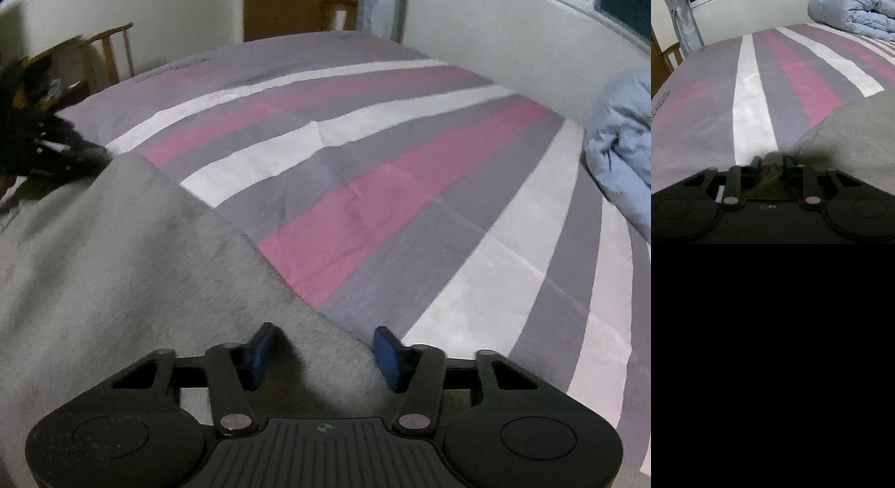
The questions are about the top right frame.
**Which one is less deep in the scene, the grey pants near <869, 135> or the point at <756, 49>?
1. the point at <756, 49> 2. the grey pants near <869, 135>**
2.

**What distance is there between the grey curtain near <683, 28> and the grey pants near <869, 135>?
1. 385 millimeters 2. 726 millimeters 3. 1369 millimeters**
3.

**Find the depth of the grey curtain near <683, 28>.
1. 1500 millimeters 2. 223 millimeters 3. 794 millimeters 4. 420 millimeters**
3.

**distance from the striped bed near <745, 105> to the point at <808, 169>?
1. 148 millimeters 2. 244 millimeters**
1.

**From the point at <786, 103>, how far is the point at <885, 87>?
1. 187 millimeters 2. 87 millimeters**
1.

